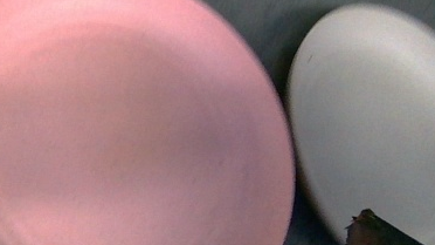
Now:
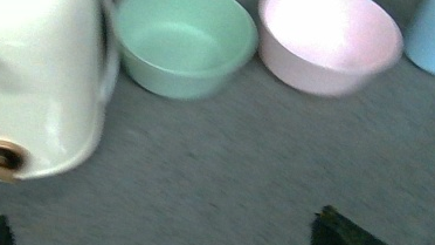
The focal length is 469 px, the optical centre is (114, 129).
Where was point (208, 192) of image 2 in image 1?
out of view
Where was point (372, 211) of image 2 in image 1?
out of view
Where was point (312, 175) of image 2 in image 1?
out of view
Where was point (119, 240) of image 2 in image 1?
out of view
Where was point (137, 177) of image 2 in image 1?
out of view
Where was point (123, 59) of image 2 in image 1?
out of view
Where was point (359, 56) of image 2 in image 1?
out of view
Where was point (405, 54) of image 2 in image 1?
out of view
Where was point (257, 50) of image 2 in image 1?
out of view
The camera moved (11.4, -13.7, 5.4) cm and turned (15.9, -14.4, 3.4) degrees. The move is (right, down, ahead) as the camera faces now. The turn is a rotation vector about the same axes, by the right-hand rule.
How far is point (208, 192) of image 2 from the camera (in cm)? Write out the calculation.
Match in image 1: out of view, so can't triangulate
Estimated depth ≈ 35.5 cm
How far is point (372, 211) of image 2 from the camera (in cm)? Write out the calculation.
Match in image 1: out of view, so can't triangulate
Estimated depth ≈ 35.8 cm
